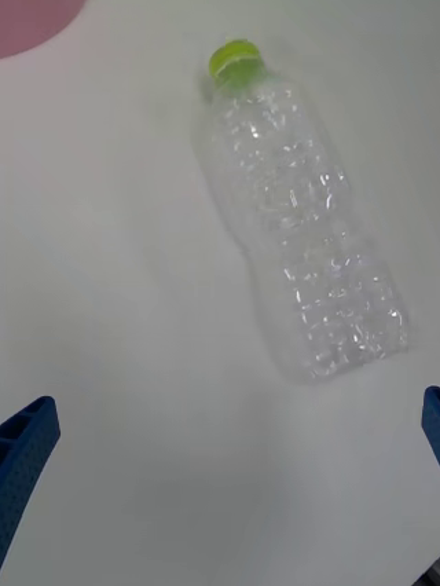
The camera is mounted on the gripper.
Q1. Estimate the true distance between the spot at 337,95 and the spot at 158,256. No need to be exact.
A1. 156mm.

Q2. Could you estimate how far the spot at 337,95 is from the camera? No need to be exact.
A2. 334mm.

Q3. Between the spot at 76,235 and the spot at 187,246, what's the distance? No need to be exact.
A3. 63mm.

Q4. How far does the camera sit from the spot at 76,235? No need to be exact.
A4. 304mm.

Q5. what is distance of the spot at 187,246 to the camera
No need to be exact.
A5. 302mm.

Q6. From this vantage point, how far off is the spot at 87,356? No need to be exact.
A6. 282mm.

